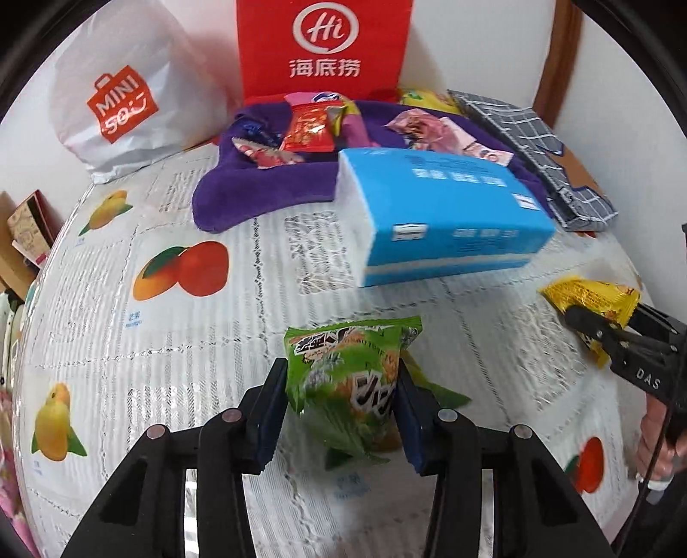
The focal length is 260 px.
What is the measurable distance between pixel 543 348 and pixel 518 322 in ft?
0.098

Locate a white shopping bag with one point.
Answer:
[125, 99]

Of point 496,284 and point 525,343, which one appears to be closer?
point 525,343

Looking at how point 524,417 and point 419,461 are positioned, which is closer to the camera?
point 419,461

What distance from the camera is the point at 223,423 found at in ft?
0.224

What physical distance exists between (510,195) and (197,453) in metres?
0.223

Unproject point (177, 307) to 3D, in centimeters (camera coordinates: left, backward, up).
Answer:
(10.8, -15.4, -0.6)

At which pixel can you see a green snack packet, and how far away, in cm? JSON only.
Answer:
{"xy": [348, 382], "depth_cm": 8.3}

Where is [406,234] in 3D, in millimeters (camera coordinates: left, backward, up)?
(-35, -130, 33)

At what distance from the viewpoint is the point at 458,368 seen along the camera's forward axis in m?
0.144

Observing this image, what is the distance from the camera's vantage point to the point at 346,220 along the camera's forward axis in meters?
0.176

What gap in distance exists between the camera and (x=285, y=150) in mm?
211

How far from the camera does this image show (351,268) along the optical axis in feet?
0.581

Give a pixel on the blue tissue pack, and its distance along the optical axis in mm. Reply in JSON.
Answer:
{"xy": [442, 210], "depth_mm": 132}

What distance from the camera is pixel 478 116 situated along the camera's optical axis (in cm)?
30.6

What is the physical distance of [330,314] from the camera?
0.159 metres

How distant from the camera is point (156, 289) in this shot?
0.525 ft

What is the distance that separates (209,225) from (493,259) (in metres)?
0.219

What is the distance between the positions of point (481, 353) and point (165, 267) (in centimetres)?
23.2
